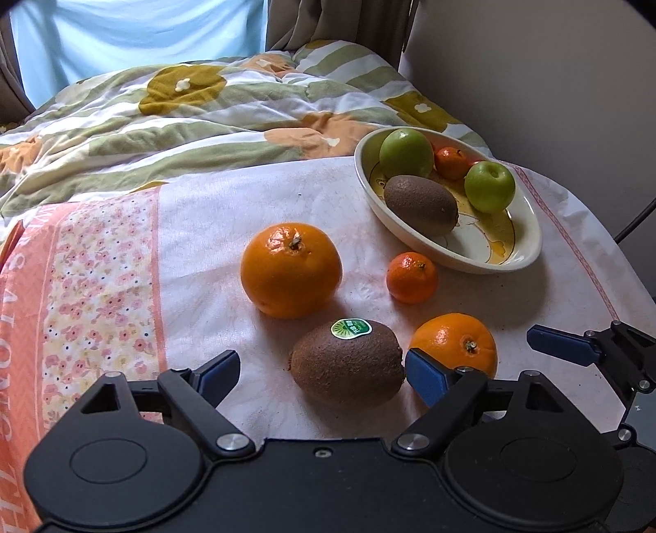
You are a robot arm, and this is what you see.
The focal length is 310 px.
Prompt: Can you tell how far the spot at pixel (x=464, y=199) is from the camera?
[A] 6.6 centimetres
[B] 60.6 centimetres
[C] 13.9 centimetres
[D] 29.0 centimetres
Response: [D]

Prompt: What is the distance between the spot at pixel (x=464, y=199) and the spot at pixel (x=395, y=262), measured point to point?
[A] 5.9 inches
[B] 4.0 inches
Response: [A]

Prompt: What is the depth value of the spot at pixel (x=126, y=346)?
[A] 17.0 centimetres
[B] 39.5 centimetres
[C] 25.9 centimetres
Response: [A]

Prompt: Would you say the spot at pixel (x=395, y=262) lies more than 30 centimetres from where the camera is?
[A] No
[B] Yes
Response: [A]

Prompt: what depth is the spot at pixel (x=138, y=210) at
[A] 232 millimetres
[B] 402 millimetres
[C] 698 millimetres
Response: [A]

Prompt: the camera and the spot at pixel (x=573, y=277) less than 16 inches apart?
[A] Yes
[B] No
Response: [A]

